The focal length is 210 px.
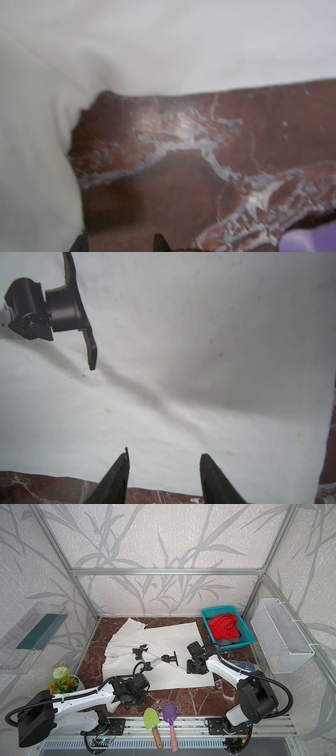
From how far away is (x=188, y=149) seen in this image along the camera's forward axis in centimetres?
10.2

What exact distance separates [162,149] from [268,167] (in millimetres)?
62

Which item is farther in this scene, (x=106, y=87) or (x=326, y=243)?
(x=326, y=243)

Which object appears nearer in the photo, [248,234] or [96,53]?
[96,53]

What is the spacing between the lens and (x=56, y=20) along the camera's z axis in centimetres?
6.2

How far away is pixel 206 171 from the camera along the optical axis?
111 mm

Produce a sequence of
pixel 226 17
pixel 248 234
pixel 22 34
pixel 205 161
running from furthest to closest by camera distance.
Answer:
pixel 248 234, pixel 205 161, pixel 226 17, pixel 22 34

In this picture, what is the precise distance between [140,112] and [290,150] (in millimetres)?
84

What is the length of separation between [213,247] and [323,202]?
0.072 meters

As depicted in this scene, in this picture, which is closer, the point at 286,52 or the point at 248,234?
the point at 286,52

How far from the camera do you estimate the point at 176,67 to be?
0.084 metres

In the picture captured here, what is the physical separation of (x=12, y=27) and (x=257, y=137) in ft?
0.364

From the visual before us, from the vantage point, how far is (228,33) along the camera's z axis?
0.087 metres

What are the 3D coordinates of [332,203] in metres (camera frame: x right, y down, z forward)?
(0.098, 0.045, 0.159)

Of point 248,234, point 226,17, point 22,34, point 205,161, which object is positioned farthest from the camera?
point 248,234

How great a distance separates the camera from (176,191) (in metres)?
0.109

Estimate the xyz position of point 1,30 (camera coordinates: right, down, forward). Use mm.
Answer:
(-51, -28, 56)

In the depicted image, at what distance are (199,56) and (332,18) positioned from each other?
58 mm

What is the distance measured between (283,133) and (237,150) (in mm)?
25

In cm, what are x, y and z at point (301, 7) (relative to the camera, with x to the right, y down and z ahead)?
(4.9, -4.3, 9.5)

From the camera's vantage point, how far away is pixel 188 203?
115mm

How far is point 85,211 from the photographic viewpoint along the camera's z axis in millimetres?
93

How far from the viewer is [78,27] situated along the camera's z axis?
0.215 ft
